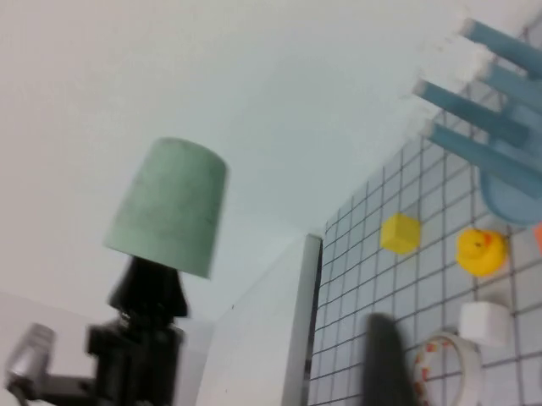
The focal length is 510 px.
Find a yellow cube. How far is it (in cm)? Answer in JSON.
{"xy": [400, 234], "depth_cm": 59.6}
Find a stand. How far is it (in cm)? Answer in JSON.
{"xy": [508, 199], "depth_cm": 47.5}
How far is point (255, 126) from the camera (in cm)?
76.5
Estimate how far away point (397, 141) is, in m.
0.741
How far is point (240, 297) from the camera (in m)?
1.301
